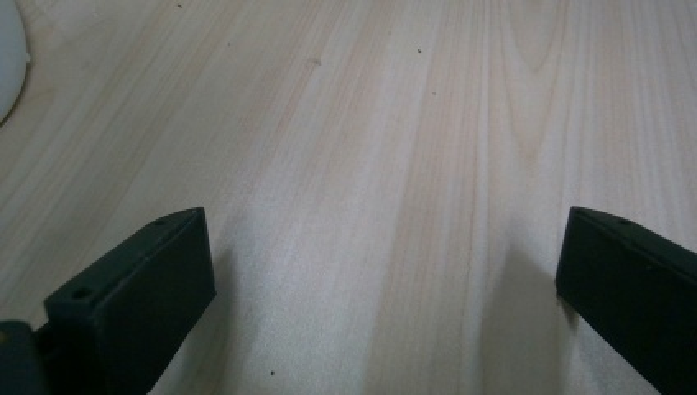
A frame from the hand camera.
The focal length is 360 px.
Question: So how far away from us is point column 566, row 112 in this picture, in inches? Tell me briefly.
Answer: Depth: 4.9 inches.

Question: How far away from the viewer does point column 56, row 45 sit, in inches? Answer in a sentence.
Answer: I'd estimate 5.4 inches.

Question: If you stretched a string from point column 166, row 224 straight to point column 110, row 246, how long would it be, in inches? Tell me briefly.
Answer: Somewhere around 1.6 inches.

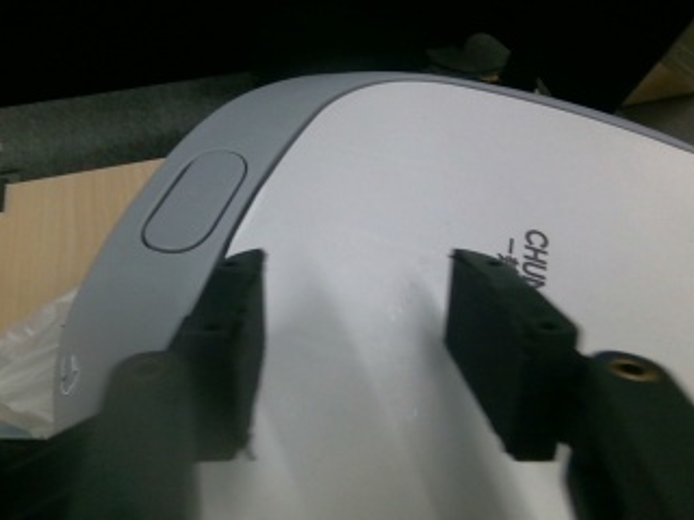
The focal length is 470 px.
Question: So how far away from us is point column 35, row 343 in this picture, in inches? Tell me briefly.
Answer: Depth: 5.4 inches.

Question: How far away from the viewer does point column 118, row 295 sit, in inches? Answer in a sentence.
Answer: I'd estimate 4.6 inches.

Question: If you stretched a string from point column 11, row 341 straight to point column 118, row 295, how long would it be, in inches? Tell me briefly.
Answer: Somewhere around 2.0 inches.

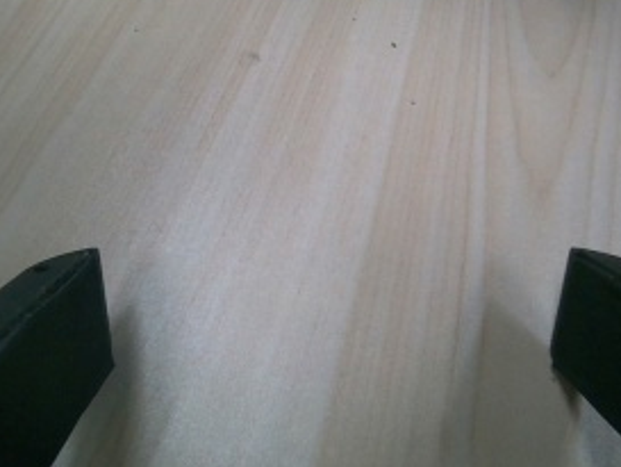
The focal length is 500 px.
Question: So how far away from us is point column 460, row 320 in this picture, in inches? Tell me briefly.
Answer: Depth: 4.1 inches.

Question: How far away from the viewer does point column 330, row 144 sit, in inches? Answer in a sentence.
Answer: I'd estimate 4.9 inches.

Question: If you stretched a string from point column 460, row 320 straight to point column 244, row 224, how long would it be, in inches? Tell me briefly.
Answer: Somewhere around 2.0 inches.

